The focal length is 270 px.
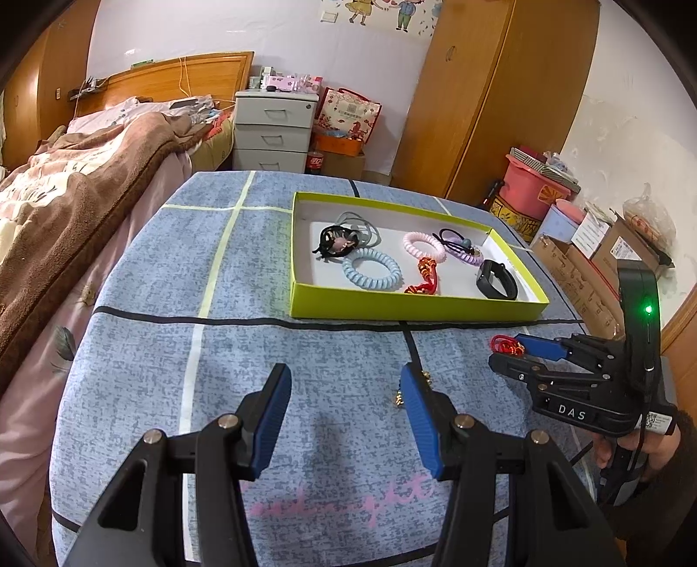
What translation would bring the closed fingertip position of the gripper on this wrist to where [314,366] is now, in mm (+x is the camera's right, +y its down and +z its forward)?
(-20, 8, 40)

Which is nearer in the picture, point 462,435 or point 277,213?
point 462,435

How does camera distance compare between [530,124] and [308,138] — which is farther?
[308,138]

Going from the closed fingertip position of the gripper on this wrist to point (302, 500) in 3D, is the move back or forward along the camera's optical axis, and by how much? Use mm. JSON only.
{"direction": "back", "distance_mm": 20}

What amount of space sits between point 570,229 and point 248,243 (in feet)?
3.62

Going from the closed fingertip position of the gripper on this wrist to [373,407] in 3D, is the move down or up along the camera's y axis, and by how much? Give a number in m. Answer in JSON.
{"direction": "down", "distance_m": 0.032}

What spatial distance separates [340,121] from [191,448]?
1.67 m

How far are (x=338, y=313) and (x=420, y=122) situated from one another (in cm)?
154.9

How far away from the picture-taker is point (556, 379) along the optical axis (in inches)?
5.46

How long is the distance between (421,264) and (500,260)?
0.15 metres

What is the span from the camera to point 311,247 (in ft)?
0.84

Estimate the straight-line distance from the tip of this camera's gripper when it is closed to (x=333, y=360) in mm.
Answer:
47

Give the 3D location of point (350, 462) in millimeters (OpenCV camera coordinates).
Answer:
(3, 92, 131)

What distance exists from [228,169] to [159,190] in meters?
0.81

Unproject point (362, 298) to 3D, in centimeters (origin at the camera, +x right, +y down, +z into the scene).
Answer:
(1.2, -0.1, 18.5)

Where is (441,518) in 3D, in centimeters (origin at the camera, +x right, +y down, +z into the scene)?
(5.5, 12.5, 10.8)

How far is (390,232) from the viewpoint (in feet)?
1.01

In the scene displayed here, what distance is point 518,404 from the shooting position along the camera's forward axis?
0.18m

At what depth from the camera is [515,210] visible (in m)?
0.93

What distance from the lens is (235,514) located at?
42 mm

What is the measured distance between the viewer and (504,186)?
3.150 ft

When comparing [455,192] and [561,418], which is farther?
[455,192]

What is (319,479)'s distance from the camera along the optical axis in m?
0.12

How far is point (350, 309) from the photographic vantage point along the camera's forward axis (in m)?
0.19

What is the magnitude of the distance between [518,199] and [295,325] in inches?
44.76

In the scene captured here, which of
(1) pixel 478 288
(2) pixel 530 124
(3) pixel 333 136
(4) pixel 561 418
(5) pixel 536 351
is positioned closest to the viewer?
(4) pixel 561 418

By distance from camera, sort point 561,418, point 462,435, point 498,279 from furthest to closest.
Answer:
1. point 498,279
2. point 561,418
3. point 462,435
